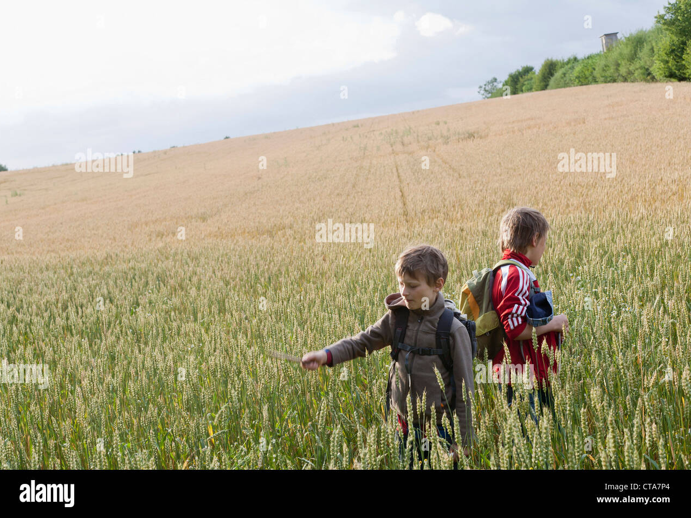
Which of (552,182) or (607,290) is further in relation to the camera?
(552,182)

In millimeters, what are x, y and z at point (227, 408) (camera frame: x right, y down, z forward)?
(-616, 782, 2649)

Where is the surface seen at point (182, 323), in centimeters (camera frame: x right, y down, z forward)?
(-157, 62, 490)

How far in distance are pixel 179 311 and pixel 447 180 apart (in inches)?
481

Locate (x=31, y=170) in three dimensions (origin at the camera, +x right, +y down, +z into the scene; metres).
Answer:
(-34.16, -9.65, 55.26)

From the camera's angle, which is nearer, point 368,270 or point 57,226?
point 368,270

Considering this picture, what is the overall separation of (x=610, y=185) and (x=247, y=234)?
26.6ft

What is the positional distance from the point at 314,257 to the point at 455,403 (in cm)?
582

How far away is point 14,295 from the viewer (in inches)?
286

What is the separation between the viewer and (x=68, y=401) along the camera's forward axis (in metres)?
3.08

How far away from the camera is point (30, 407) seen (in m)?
2.90

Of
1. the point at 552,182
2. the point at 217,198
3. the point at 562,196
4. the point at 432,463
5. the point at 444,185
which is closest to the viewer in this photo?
the point at 432,463

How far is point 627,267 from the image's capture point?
456 centimetres

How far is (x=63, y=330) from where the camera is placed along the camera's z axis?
5179 millimetres

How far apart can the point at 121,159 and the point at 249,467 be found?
2494 inches

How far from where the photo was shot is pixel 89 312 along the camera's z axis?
5.69 metres

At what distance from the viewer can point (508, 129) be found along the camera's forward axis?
1128 inches

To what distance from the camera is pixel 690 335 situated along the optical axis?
2882 millimetres

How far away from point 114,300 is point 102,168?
48.8 meters

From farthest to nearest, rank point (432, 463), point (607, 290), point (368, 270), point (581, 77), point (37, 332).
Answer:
point (581, 77) → point (368, 270) → point (37, 332) → point (607, 290) → point (432, 463)

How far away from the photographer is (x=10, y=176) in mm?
49574

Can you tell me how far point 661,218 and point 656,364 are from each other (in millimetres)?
5182

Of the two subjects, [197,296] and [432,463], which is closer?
[432,463]
